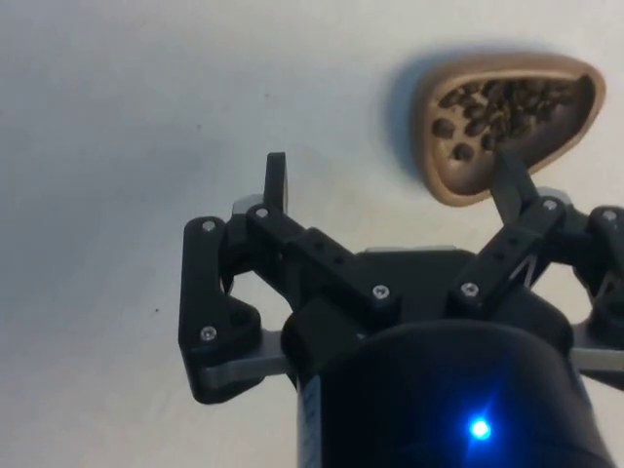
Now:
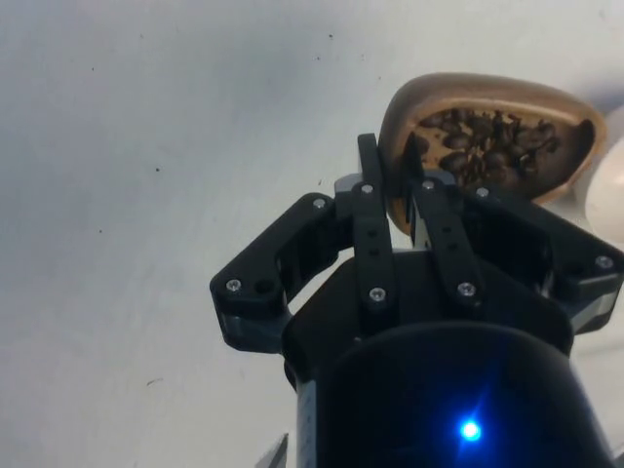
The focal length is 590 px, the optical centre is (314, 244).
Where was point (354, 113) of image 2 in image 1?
[486, 213]
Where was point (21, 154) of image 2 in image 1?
[85, 213]
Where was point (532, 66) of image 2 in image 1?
out of view
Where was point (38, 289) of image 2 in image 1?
[65, 366]
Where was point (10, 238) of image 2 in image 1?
[46, 306]
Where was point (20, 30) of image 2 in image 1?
[120, 70]
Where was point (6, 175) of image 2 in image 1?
[60, 234]
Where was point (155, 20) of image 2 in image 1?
[287, 82]
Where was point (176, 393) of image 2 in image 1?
out of view
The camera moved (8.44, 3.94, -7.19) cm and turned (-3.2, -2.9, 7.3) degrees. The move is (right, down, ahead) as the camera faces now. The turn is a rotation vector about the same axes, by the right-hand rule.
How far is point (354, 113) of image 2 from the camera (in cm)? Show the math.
In image 1: (486, 213)
Lens distortion: small
Without the rotation = (486, 213) rotated by (3.2, 2.9, -7.3) degrees = (512, 155)
Shift in x = 512 - 354 = 158 px
Pixels from centre = 512 - 314 = 198 px
Depth = (focal length · move right - pixels from centre · move ahead) / shift = (590 · 8.44 - 198 · (-7.19)) / 158 = (4979.6 - (-1423.62)) / 158 = 6403.22 / 158 = 40.5 cm
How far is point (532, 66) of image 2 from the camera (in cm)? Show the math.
In image 1: out of view, so can't triangulate
Depth by eye ≈ 40.4 cm
